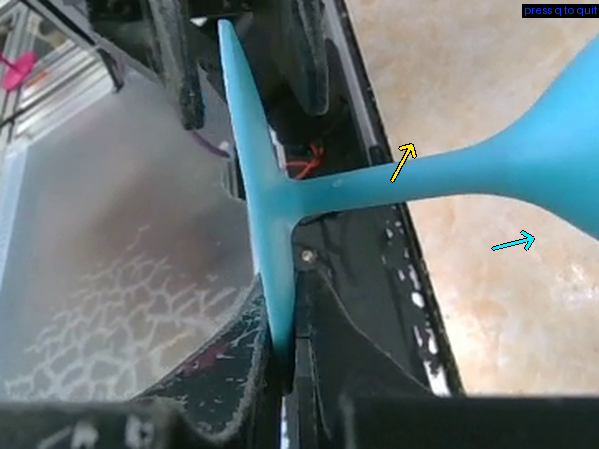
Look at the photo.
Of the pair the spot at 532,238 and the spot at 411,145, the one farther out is the spot at 411,145.
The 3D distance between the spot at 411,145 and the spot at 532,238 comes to 13.2 centimetres.
